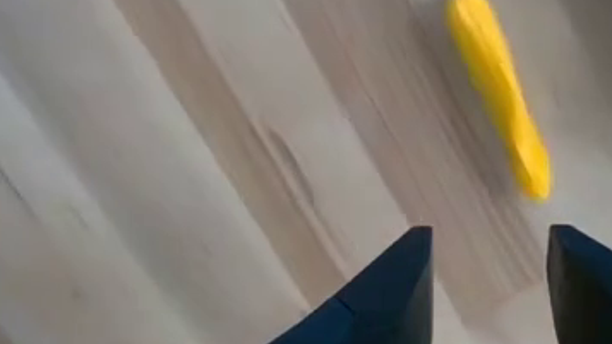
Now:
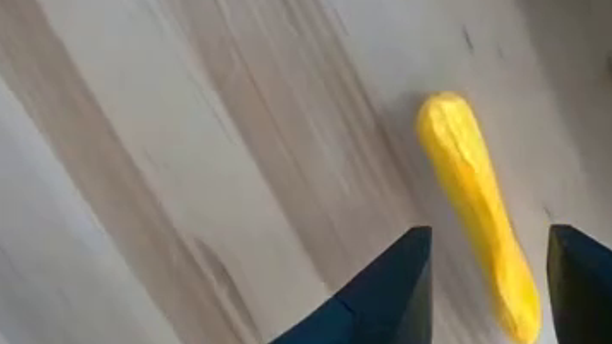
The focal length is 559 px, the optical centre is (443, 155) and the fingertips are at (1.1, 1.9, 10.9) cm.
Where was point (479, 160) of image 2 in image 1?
[497, 46]
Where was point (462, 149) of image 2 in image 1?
[483, 38]
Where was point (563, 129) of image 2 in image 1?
[564, 15]
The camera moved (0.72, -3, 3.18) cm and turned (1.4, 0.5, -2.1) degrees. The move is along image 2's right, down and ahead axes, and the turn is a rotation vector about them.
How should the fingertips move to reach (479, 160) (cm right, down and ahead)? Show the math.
Same point in image 1: (497, 46)
Lens distortion: small
With the camera's turn undone = (497, 46) rotated by (-1.4, -0.5, 2.1) degrees = (496, 62)
Shift in y = 62 − 160 = -98 px
Pixels from centre = 62 − 155 = -93 px
Depth = (focal length × move down − pixels from centre × move ahead) ÷ shift = (559 × (-3) − (-93) × 3.18) ÷ (-98) = (-1677 − (-295.74)) ÷ (-98) = -1381.26 ÷ (-98) = 14.1 cm
Right of the camera = (x − centre x) × depth ÷ focal length = (479 − 443) × 14.1 ÷ 559 = 0.9 cm
Down from the camera = (y − centre y) × depth ÷ focal length = (160 − 155) × 14.1 ÷ 559 = 0.1 cm
Offset = (right, down, depth) − fingertips = (0.9, 0.1, 14.1) − (1.1, 1.9, 10.9) = (-0.2, -1.8, 3.2) cm
Between the fingers? no
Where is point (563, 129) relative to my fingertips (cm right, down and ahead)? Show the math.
Same point in image 1: (564, 15)
Lens distortion: small
With the camera's turn undone = (564, 15) rotated by (-1.4, -0.5, 2.1) degrees = (563, 34)
Shift in y = 34 − 129 = -95 px
Pixels from centre = 34 − 155 = -121 px
Depth = (focal length × move down − pixels from centre × move ahead) ÷ shift = (559 × (-3) − (-121) × 3.18) ÷ (-95) = (-1677 − (-384.78)) ÷ (-95) = -1292.22 ÷ (-95) = 13.6 cm
Right of the camera = (x − centre x) × depth ÷ focal length = (563 − 443) × 13.6 ÷ 559 = 2.9 cm
Down from the camera = (y − centre y) × depth ÷ focal length = (129 − 155) × 13.6 ÷ 559 = -0.6 cm
Offset = (right, down, depth) − fingertips = (2.9, -0.6, 13.6) − (1.1, 1.9, 10.9) = (1.8, -2.5, 2.7) cm
Between the fingers? no
